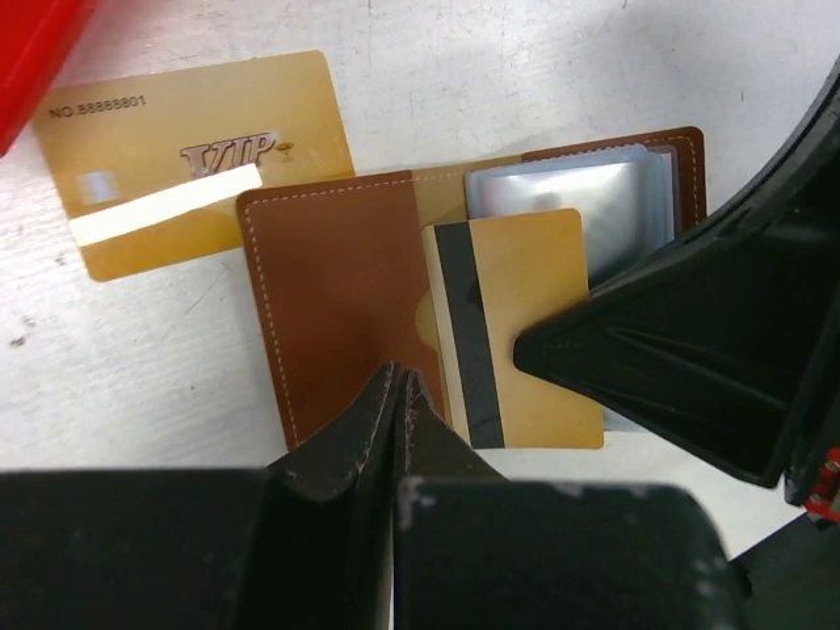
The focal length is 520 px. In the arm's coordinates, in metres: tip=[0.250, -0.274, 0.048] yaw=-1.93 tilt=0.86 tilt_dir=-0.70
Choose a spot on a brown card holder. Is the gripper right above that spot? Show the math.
Brown card holder: at (334, 248)
Going straight down, the gripper lands at: (368, 361)
Offset right in the picture ≈ -0.012 m
Offset up in the picture ≈ 0.038 m
Picture right, in the arm's axes = (cos(yaw), sin(yaw)) = (cos(-1.93), sin(-1.93)) = (-0.352, -0.936)
Picture up, in the arm's axes = (-sin(yaw), cos(yaw)) = (0.936, -0.352)
Move = offset right × picture right + offset up × picture up = -0.012 × (-0.352, -0.936) + 0.038 × (0.936, -0.352) = (0.040, -0.002) m
New position = tip + move = (0.250, -0.274) + (0.040, -0.002) = (0.290, -0.276) m
Distance to move = √(0.040² + (-0.002)²) = 0.040 m
Lined up (within 0.02 m)? 0.040 ≥ 0.02, so no
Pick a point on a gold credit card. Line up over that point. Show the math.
Gold credit card: at (150, 147)
Going straight down, the gripper lands at: (368, 361)
Offset right in the picture ≈ -0.067 m
Offset up in the picture ≈ 0.067 m
Picture right, in the arm's axes = (cos(yaw), sin(yaw)) = (cos(-1.93), sin(-1.93)) = (-0.352, -0.936)
Picture up, in the arm's axes = (-sin(yaw), cos(yaw)) = (0.936, -0.352)
Move = offset right × picture right + offset up × picture up = -0.067 × (-0.352, -0.936) + 0.067 × (0.936, -0.352) = (0.086, 0.039) m
New position = tip + move = (0.250, -0.274) + (0.086, 0.039) = (0.336, -0.235) m
Distance to move = √(0.086² + 0.039²) = 0.094 m
Already lined up (within 0.02 m)? 0.094 ≥ 0.02, so no
